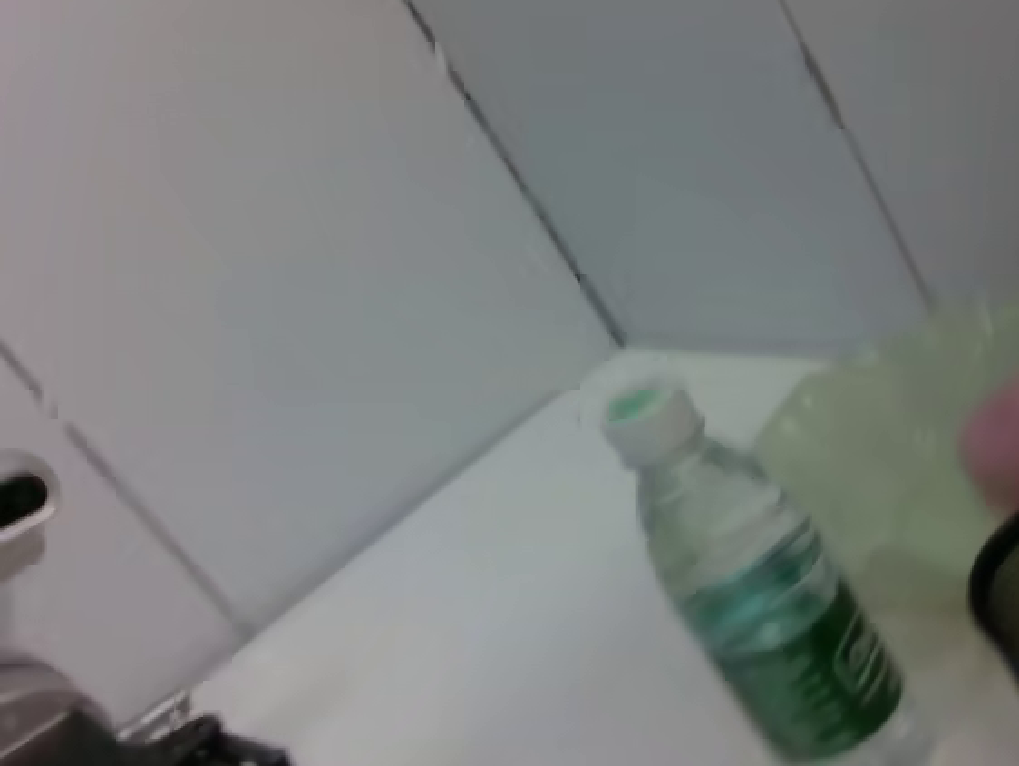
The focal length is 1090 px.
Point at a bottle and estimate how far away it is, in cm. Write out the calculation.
Position in the image: (753, 607)
Edges: (687, 627), (824, 545)
Apparent size = sqrt((824 - 687)^2 + (627 - 545)^2) = 160 px
True size ≈ 5.5 cm
Distance = focal length * true size / apparent size = 1090 * 5.5 / 160 = 37.5 cm
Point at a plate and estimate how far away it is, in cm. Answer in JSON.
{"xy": [907, 436], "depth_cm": 56.6}
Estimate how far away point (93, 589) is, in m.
0.79
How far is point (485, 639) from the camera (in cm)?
64.8
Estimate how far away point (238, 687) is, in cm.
77.8
